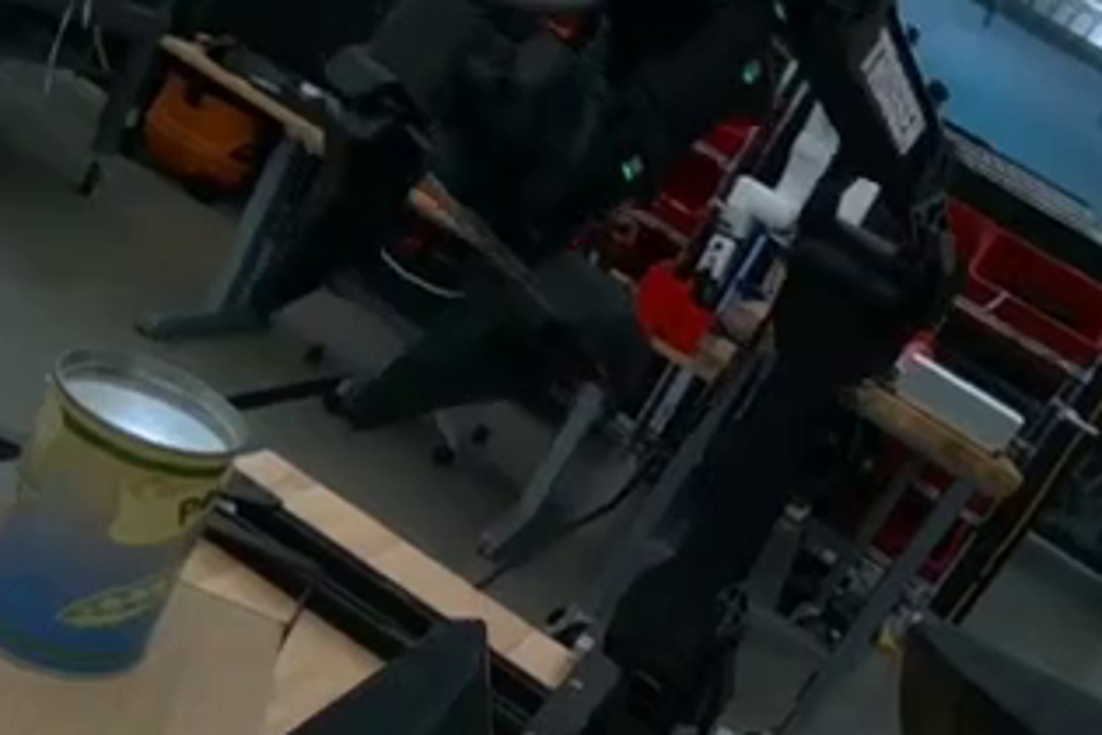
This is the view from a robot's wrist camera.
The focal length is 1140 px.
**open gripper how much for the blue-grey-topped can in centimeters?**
6.0

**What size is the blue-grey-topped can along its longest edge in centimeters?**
11.5

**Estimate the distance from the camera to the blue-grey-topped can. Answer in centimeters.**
37.9

